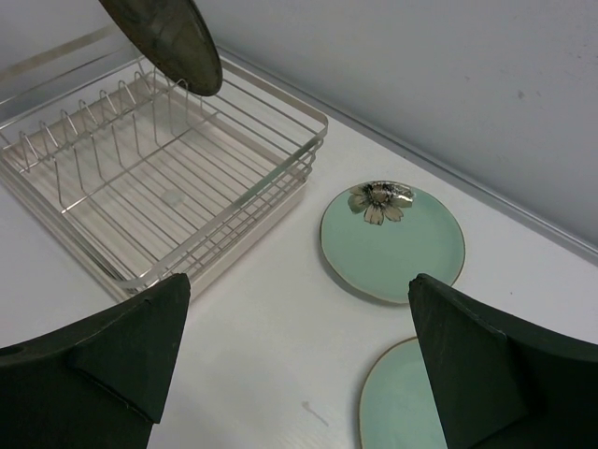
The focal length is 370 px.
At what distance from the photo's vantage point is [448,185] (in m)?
0.590

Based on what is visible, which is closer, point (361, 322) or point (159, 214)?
point (361, 322)

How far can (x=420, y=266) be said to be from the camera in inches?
19.50

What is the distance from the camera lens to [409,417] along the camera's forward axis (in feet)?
1.273

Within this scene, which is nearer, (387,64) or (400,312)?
(400,312)

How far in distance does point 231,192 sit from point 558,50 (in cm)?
46.8

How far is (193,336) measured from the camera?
1.413 feet

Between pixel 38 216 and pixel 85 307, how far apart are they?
0.555 ft

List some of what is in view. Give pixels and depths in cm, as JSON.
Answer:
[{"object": "brown plate", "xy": [168, 37], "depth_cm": 44.3}, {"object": "rack", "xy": [149, 178], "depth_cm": 54.6}]

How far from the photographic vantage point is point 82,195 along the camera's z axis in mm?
518

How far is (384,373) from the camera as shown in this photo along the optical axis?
1.343ft

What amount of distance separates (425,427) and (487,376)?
352mm

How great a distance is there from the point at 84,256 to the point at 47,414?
18.60 inches

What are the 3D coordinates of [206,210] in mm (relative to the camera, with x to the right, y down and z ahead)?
(-139, -27, 517)

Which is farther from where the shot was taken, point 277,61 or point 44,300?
point 277,61

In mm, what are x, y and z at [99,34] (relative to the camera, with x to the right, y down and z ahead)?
(-318, -300, 559)

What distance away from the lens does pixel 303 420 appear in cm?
38.5

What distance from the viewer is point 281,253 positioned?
500mm
